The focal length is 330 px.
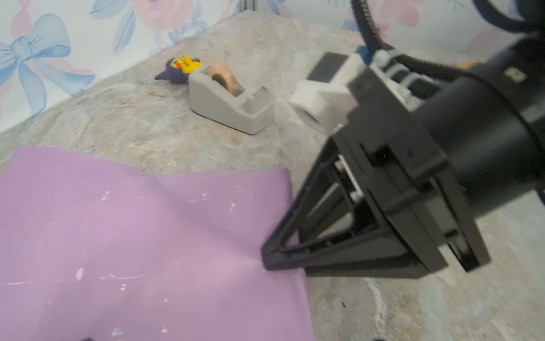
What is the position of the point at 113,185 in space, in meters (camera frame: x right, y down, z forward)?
(-0.109, 0.009, 0.212)

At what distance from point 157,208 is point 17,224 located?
0.082 meters

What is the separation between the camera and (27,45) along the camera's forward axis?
1.479 feet

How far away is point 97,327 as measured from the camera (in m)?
0.162

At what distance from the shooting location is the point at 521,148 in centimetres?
14.4

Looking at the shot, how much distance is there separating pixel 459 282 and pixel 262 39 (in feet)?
1.677

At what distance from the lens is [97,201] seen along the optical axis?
7.93 inches

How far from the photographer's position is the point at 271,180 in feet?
0.789

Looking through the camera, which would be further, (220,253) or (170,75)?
(170,75)

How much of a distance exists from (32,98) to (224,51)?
12.96 inches

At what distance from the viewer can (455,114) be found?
154mm

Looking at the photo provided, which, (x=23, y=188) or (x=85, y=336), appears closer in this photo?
(x=85, y=336)

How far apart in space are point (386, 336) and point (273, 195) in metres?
0.126

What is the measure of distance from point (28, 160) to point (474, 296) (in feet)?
1.124

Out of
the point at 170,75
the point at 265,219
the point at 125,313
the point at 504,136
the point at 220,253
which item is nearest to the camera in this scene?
the point at 504,136

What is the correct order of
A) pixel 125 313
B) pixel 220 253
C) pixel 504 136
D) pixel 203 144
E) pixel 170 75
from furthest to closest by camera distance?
pixel 170 75
pixel 203 144
pixel 220 253
pixel 125 313
pixel 504 136

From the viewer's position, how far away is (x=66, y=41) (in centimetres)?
49.5

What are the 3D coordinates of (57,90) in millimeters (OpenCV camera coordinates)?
(-359, -124, 506)

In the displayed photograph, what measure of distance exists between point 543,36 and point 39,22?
22.76 inches

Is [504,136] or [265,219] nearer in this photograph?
[504,136]

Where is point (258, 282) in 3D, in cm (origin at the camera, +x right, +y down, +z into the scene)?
(-1.0, 5.9, 18.6)

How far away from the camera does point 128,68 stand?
60.3cm

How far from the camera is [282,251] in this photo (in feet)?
0.619
